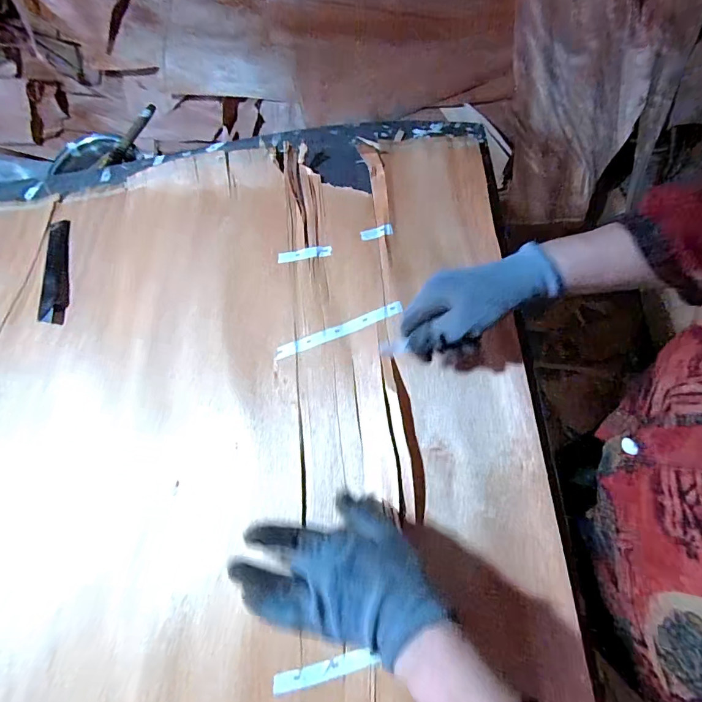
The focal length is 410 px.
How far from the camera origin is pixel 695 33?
117.5cm

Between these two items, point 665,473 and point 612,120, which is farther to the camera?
point 612,120

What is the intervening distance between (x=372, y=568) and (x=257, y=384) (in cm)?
21.0

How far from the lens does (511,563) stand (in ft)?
1.22

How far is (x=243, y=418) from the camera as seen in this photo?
0.42 m

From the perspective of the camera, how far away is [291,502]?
38.7 centimetres

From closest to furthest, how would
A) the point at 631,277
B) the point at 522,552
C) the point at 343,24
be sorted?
1. the point at 631,277
2. the point at 522,552
3. the point at 343,24

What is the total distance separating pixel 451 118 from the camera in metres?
1.16

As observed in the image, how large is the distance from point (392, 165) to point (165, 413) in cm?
40.0

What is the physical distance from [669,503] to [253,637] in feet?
1.11

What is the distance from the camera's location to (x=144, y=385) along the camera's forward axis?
444mm

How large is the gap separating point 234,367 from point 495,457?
287mm

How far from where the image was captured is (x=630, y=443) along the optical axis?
271 mm

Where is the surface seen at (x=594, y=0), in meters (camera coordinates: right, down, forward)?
(0.653, -0.939, 1.096)

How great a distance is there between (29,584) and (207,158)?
50.5 cm

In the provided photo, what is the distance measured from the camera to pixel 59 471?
1.405 ft

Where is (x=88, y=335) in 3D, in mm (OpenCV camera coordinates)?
(-310, -18, 483)

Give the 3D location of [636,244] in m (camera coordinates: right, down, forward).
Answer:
(0.219, -0.082, 0.313)

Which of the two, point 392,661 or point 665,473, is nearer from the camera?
point 665,473

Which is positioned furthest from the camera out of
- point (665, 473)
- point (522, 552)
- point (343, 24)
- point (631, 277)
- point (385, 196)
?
point (343, 24)

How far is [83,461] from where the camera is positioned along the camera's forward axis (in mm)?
427

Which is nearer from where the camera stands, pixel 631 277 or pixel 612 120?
pixel 631 277

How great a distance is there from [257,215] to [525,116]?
102.2cm
